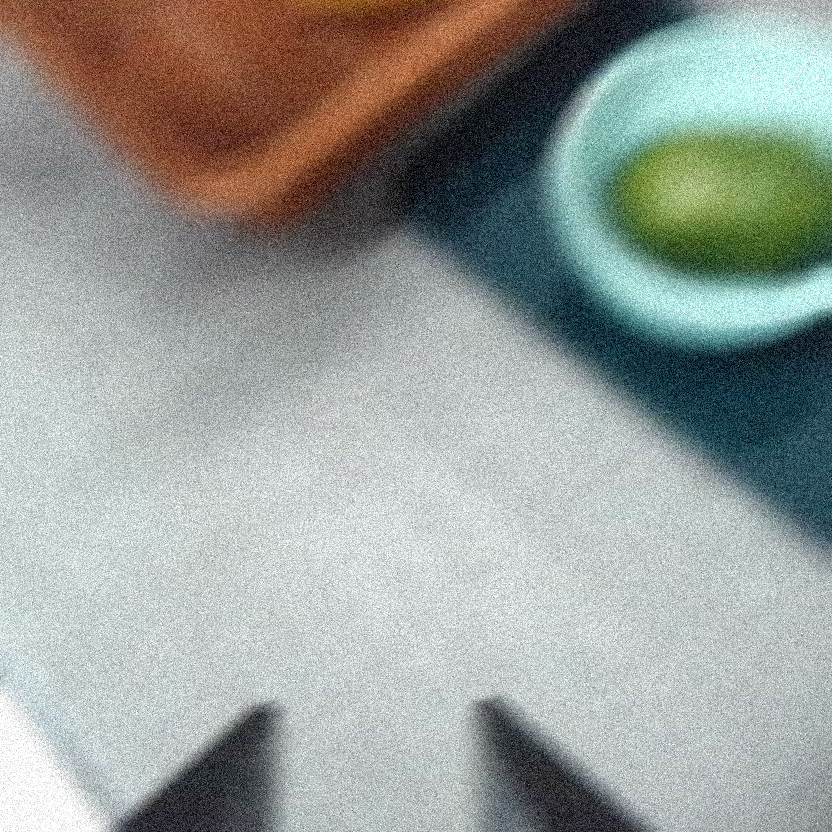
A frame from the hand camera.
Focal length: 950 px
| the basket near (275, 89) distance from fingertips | 38.4 centimeters. |
